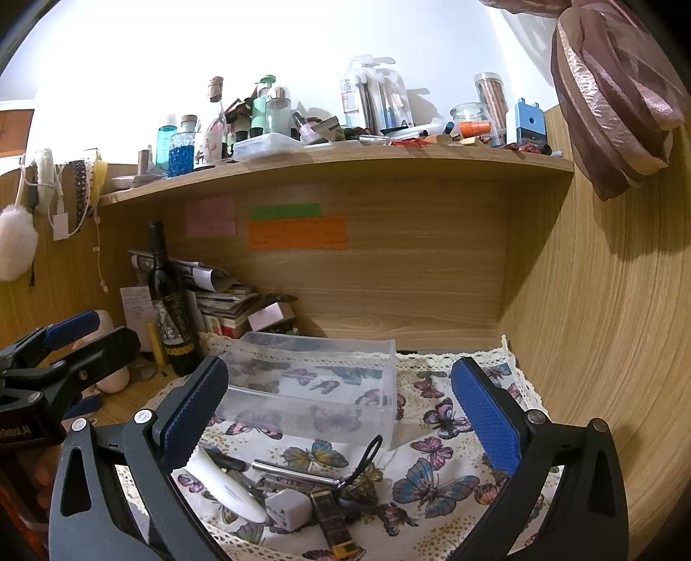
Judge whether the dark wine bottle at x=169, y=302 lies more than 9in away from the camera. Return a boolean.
True
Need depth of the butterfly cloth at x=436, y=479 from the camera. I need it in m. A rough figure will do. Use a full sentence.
Seen from the camera, the butterfly cloth at x=436, y=479 lies at a depth of 0.23m.
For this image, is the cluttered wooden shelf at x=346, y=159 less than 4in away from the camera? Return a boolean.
False
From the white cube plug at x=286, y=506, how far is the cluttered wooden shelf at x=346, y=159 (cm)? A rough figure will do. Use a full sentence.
Taking depth into account, the white cube plug at x=286, y=506 and the cluttered wooden shelf at x=346, y=159 are 34cm apart.
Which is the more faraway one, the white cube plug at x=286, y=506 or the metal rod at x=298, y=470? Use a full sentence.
Depth comparison of the white cube plug at x=286, y=506 and the metal rod at x=298, y=470: the farther is the metal rod.
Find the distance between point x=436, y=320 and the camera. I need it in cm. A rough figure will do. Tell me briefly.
The distance from the camera to point x=436, y=320 is 51cm.
